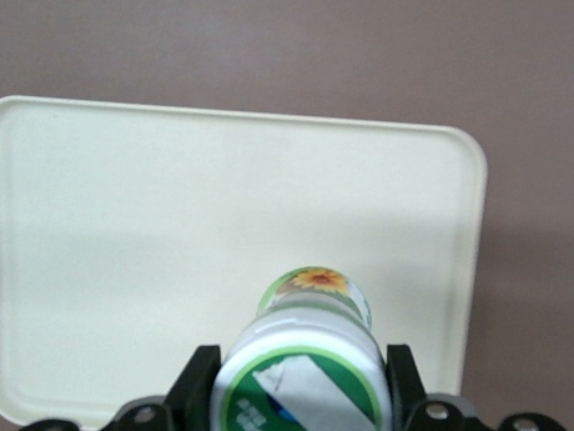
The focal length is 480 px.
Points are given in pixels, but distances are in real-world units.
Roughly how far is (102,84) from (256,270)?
0.612 ft

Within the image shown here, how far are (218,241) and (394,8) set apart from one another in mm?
223

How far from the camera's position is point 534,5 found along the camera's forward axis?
328 millimetres

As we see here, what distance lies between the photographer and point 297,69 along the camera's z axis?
35.9cm

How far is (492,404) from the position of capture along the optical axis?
388 mm

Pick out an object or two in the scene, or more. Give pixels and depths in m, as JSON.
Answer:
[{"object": "green gum", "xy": [301, 409], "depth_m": 0.136}, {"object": "tray", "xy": [181, 209], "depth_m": 0.389}]

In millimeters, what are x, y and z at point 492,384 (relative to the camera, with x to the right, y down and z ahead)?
(169, 139, 385)

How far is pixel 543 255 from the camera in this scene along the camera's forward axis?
36.0 cm

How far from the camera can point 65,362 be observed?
0.42 m

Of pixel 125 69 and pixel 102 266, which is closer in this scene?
pixel 125 69

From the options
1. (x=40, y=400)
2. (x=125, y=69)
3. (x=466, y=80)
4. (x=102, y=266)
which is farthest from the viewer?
(x=40, y=400)

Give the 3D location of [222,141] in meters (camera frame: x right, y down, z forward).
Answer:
(-0.049, -0.057, 0.376)

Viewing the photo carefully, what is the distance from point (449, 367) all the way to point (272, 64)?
0.28 meters

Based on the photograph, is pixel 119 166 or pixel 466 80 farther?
pixel 119 166

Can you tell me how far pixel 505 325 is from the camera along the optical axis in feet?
1.23

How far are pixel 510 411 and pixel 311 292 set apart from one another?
307mm

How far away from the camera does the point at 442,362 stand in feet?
1.26

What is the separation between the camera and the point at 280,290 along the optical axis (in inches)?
7.64
